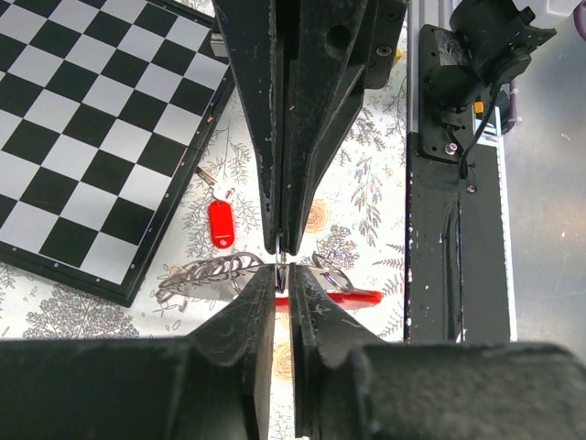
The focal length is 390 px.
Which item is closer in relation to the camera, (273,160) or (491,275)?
(273,160)

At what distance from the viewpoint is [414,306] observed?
0.40 m

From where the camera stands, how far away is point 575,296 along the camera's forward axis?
45.3 centimetres

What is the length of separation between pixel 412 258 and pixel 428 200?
0.07 meters

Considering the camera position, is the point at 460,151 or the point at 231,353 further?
the point at 460,151

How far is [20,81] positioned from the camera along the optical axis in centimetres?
36.2

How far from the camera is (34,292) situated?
1.081ft

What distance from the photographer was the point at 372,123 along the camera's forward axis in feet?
1.52

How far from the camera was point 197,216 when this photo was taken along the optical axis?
1.256 ft

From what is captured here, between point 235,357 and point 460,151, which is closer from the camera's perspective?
point 235,357

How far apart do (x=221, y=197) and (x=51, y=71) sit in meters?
0.20

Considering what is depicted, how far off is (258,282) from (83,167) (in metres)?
0.30

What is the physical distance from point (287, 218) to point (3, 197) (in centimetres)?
30.5

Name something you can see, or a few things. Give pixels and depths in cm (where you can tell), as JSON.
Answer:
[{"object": "red-tagged key", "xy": [220, 223], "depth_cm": 38.1}, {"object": "chessboard", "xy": [39, 137], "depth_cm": 35.0}, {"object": "keyring", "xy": [209, 270]}]

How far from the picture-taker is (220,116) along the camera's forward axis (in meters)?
0.40

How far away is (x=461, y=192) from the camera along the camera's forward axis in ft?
1.51

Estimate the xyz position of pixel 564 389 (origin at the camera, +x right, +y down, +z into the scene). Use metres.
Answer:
(0.021, 0.013, 0.031)

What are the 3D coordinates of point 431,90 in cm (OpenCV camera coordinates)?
(17.0, -15.9, 48.2)
